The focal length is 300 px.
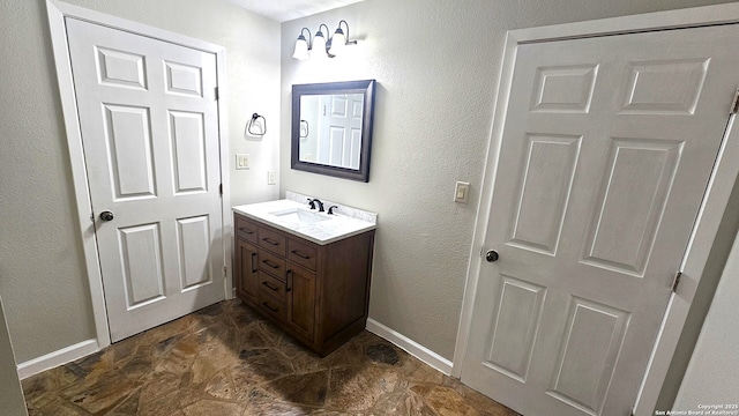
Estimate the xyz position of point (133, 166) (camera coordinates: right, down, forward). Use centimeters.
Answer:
(-150, -26, 191)

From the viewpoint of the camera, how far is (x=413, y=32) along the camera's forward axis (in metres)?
1.78

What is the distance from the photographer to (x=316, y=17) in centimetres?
223

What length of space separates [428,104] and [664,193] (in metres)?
1.16

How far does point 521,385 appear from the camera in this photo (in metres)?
1.65

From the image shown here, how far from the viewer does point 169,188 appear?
209 centimetres

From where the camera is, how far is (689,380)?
1226 millimetres

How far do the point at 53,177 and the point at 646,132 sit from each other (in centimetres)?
289

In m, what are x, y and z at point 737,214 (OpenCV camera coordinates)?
(1.38, 0.02, 1.13)

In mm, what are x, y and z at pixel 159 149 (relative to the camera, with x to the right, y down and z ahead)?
(-1396, -388, 2002)

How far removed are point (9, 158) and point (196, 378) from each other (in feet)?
4.94

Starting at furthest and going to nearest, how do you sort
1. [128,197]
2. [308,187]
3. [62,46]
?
[308,187] > [128,197] > [62,46]

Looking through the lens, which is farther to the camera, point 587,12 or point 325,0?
point 325,0

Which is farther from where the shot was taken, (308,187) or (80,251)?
(308,187)

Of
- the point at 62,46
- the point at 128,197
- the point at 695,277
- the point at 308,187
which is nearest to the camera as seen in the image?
the point at 695,277

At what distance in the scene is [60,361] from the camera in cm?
180

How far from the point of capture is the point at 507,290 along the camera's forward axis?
5.35ft

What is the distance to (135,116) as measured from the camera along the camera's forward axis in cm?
187

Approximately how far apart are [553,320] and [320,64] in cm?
223

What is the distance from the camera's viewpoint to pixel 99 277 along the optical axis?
6.19 ft

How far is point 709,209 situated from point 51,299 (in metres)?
3.24

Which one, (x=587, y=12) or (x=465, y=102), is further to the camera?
(x=465, y=102)

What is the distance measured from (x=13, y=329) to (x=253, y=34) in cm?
238
